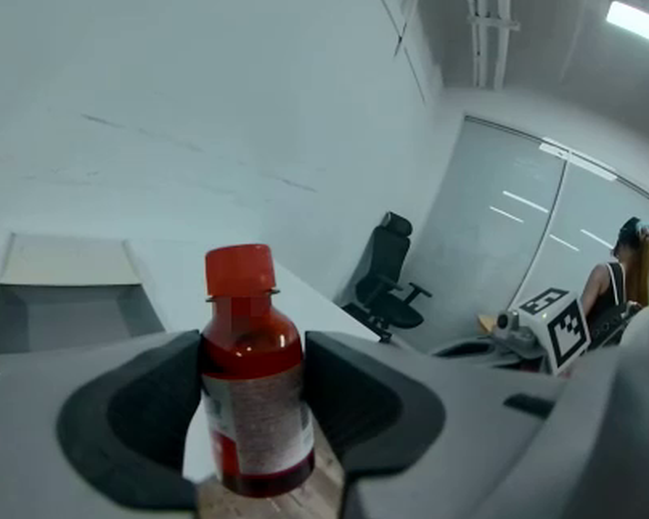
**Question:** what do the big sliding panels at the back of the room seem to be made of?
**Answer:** frosted glass

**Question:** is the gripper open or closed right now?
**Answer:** it's partly closed, with its jaws around a bottle.

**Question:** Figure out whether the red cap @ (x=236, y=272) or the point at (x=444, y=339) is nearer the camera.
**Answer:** The red cap @ (x=236, y=272)

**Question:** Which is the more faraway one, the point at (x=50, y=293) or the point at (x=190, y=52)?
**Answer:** The point at (x=190, y=52)

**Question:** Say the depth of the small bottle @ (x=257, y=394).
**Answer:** Roughly 8.1 centimetres

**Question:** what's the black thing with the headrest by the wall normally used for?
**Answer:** it's an office chair, so it's for sitting on, usually at a desk.

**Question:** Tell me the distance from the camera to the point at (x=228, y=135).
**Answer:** Roughly 59.9 centimetres

